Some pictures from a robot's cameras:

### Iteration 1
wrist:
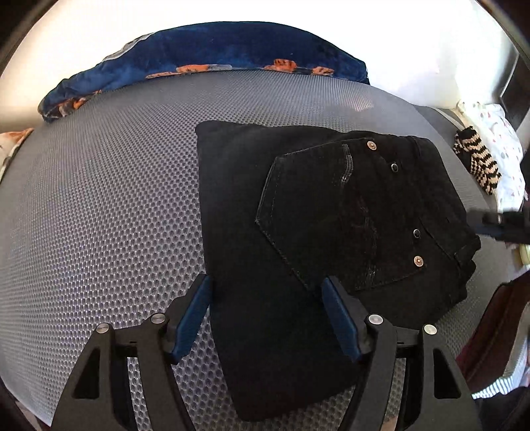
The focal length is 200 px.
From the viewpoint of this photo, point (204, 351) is 12 centimeters away.
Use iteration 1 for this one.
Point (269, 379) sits 10 centimeters from the camera.
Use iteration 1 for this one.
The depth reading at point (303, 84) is 34 centimeters.

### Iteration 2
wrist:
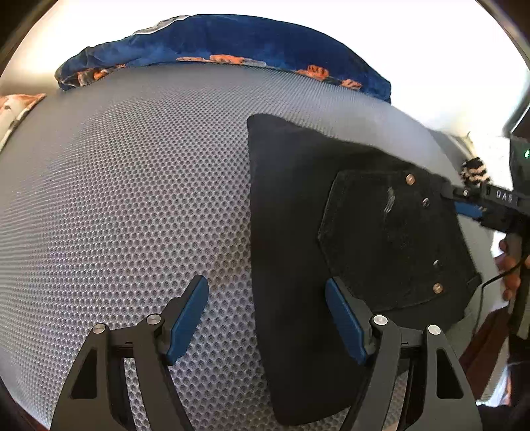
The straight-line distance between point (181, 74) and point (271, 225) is 35 centimeters.
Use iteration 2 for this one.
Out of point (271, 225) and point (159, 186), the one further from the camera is point (159, 186).
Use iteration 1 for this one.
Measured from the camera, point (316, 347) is 11 centimeters away.
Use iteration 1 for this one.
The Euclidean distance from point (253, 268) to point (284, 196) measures 6 centimeters.
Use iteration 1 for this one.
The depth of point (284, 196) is 15 centimeters.
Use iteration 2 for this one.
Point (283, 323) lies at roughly 11 centimeters from the camera.
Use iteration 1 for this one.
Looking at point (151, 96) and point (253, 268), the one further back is point (151, 96).
